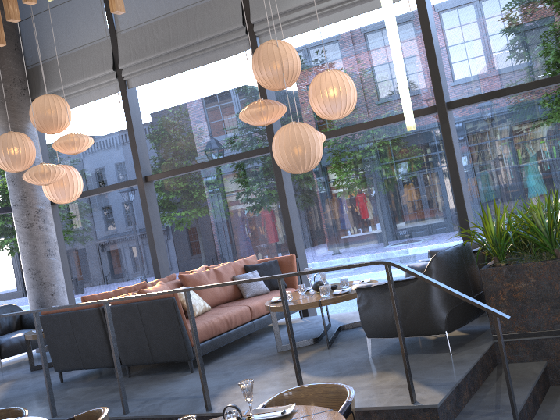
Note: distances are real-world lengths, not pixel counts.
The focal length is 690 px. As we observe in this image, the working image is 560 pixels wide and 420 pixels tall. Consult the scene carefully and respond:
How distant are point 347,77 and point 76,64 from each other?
460 centimetres

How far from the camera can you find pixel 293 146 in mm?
6192

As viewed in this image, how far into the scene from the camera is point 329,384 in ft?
13.2

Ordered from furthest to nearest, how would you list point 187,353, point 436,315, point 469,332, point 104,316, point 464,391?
point 104,316, point 187,353, point 469,332, point 436,315, point 464,391

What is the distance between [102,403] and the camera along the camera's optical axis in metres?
5.77

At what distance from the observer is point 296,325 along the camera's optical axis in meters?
7.62

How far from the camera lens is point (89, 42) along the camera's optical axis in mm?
9384

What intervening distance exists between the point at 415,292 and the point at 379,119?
284cm

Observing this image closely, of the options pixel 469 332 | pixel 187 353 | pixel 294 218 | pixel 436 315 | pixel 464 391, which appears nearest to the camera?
pixel 464 391

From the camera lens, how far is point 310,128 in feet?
20.7

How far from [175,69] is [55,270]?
325 cm

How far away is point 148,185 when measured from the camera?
920 cm

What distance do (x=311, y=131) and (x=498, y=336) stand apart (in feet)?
9.91

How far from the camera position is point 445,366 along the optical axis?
469cm

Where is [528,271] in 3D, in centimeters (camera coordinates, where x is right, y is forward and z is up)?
(181, 495, -45)

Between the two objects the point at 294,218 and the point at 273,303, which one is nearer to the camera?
the point at 273,303

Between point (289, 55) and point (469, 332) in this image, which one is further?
point (289, 55)

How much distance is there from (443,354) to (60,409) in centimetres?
314

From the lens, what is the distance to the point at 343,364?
5351mm

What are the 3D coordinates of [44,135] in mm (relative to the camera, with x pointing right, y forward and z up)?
(-3389, 10210, 1080)

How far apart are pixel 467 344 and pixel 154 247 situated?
501 centimetres

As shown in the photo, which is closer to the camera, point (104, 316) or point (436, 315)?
point (436, 315)

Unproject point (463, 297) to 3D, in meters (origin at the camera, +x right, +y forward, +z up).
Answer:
(1.02, 3.82, -0.49)
